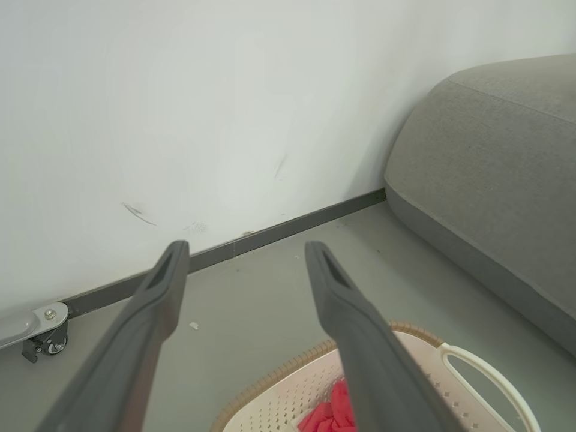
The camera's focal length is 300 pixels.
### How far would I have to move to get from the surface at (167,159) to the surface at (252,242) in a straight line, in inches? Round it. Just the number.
10

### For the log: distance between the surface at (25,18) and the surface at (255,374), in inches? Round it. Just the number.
20

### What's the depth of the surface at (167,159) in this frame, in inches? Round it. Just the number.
16

